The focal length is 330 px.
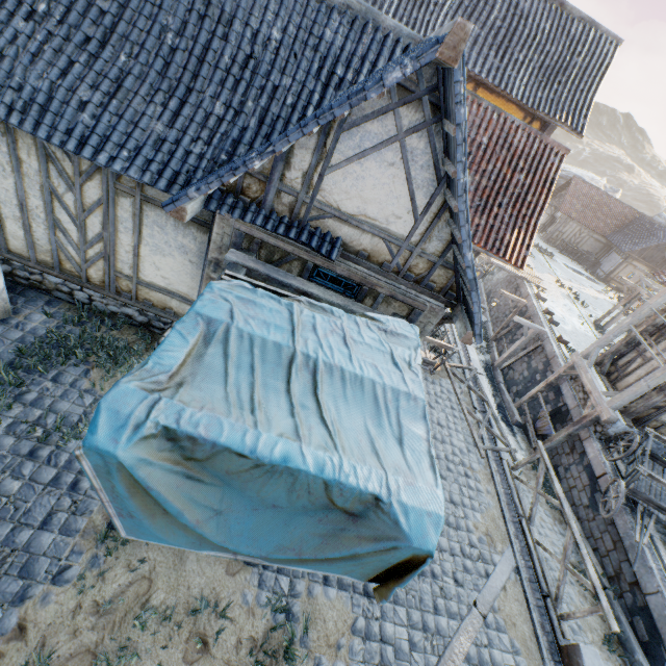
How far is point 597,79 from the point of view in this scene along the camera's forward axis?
12.4 meters

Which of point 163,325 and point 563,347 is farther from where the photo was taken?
point 563,347

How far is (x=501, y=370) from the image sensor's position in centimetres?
1797

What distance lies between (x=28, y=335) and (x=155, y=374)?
488cm

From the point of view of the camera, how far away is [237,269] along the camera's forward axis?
15.9 ft

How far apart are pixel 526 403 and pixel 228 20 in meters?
16.4

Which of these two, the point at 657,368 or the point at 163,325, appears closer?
the point at 163,325

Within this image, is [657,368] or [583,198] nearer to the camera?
[657,368]

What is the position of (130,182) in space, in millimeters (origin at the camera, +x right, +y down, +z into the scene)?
(-3272, -2431, 5383)

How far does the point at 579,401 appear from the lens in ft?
41.4

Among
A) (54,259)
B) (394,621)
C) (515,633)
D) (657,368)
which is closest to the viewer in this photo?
(394,621)

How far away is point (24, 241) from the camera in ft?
20.7

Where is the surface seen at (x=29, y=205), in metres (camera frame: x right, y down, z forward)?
(-5.31, -2.23, 5.83)

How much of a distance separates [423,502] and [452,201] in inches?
140

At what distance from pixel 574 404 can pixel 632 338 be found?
10.3ft

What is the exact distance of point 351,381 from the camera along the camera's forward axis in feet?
13.3

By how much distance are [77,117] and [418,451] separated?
21.1ft

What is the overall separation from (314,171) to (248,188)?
1.07 metres

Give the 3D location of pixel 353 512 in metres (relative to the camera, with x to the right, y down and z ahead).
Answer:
(0.19, 1.71, 3.17)

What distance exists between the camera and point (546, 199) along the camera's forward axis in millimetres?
10039

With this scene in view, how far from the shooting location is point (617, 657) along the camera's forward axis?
25.1ft

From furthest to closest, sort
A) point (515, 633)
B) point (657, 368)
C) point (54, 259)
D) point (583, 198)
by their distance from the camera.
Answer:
point (583, 198) > point (657, 368) > point (54, 259) > point (515, 633)

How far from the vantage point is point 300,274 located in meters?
5.57
